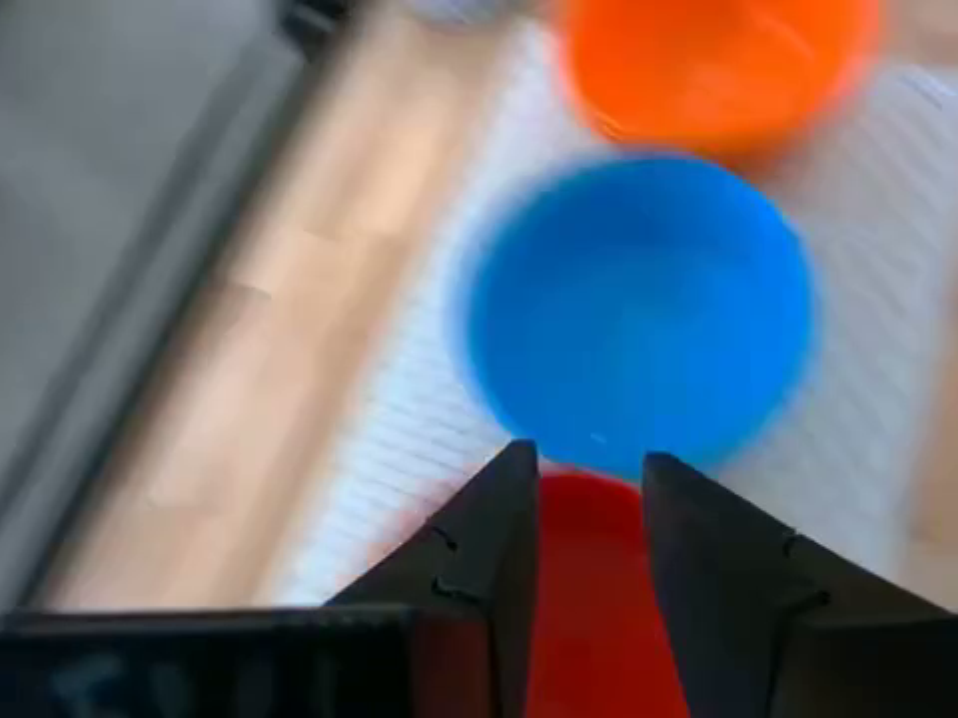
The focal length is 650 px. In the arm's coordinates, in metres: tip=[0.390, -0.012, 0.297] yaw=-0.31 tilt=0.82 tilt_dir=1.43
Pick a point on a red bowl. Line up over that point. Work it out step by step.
Red bowl: pixel (585, 597)
Where the gripper would land: (628, 576)
Gap right in the picture: about -0.015 m
Gap up in the picture: about -0.006 m
Picture right, in the arm's axes = (cos(yaw), sin(yaw)) = (cos(-0.31), sin(-0.31)) = (0.952, -0.305)
Picture up, in the arm's axes = (-sin(yaw), cos(yaw)) = (0.305, 0.952)
Move = gap right * picture right + gap up * picture up = -0.015 * (0.952, -0.305) + (-0.006) * (0.305, 0.952) = (-0.016, -0.001) m
Goal = tip + move = (0.390, -0.012) + (-0.016, -0.001) = (0.374, -0.013) m
Distance to move = sqrt((-0.016)^2 + (-0.001)^2) = 0.016 m
Lined up to begin with (within 0.02 m)? 0.016 < 0.02, so yes
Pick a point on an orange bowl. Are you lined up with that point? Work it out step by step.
Orange bowl: pixel (717, 72)
Where the gripper would land: (628, 576)
Gap right in the picture: about 0.056 m
Gap up in the picture: about 0.219 m
Picture right, in the arm's axes = (cos(yaw), sin(yaw)) = (cos(-0.31), sin(-0.31)) = (0.952, -0.305)
Picture up, in the arm's axes = (-sin(yaw), cos(yaw)) = (0.305, 0.952)
Move = gap right * picture right + gap up * picture up = 0.056 * (0.952, -0.305) + 0.219 * (0.305, 0.952) = (0.120, 0.191) m
Goal = tip + move = (0.390, -0.012) + (0.120, 0.191) = (0.510, 0.179) m
Distance to move = sqrt(0.120^2 + 0.191^2) = 0.226 m
Lined up (within 0.02 m)? 0.226 >= 0.02, so no
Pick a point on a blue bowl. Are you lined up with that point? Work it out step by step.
Blue bowl: pixel (641, 316)
Where the gripper would land: (628, 576)
Gap right in the picture: about 0.012 m
Gap up in the picture: about 0.104 m
Picture right, in the arm's axes = (cos(yaw), sin(yaw)) = (cos(-0.31), sin(-0.31)) = (0.952, -0.305)
Picture up, in the arm's axes = (-sin(yaw), cos(yaw)) = (0.305, 0.952)
Move = gap right * picture right + gap up * picture up = 0.012 * (0.952, -0.305) + 0.104 * (0.305, 0.952) = (0.043, 0.095) m
Goal = tip + move = (0.390, -0.012) + (0.043, 0.095) = (0.433, 0.083) m
Distance to move = sqrt(0.043^2 + 0.095^2) = 0.104 m
Lined up (within 0.02 m)? 0.104 >= 0.02, so no
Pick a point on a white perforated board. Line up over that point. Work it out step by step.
White perforated board: pixel (897, 260)
Where the gripper would land: (628, 576)
Gap right in the picture: about 0.172 m
Gap up in the picture: about 0.201 m
Picture right, in the arm's axes = (cos(yaw), sin(yaw)) = (cos(-0.31), sin(-0.31)) = (0.952, -0.305)
Picture up, in the arm's axes = (-sin(yaw), cos(yaw)) = (0.305, 0.952)
Move = gap right * picture right + gap up * picture up = 0.172 * (0.952, -0.305) + 0.201 * (0.305, 0.952) = (0.225, 0.139) m
Goal = tip + move = (0.390, -0.012) + (0.225, 0.139) = (0.615, 0.127) m
Distance to move = sqrt(0.225^2 + 0.139^2) = 0.264 m
Lined up to begin with (within 0.02 m)? 0.264 >= 0.02, so no
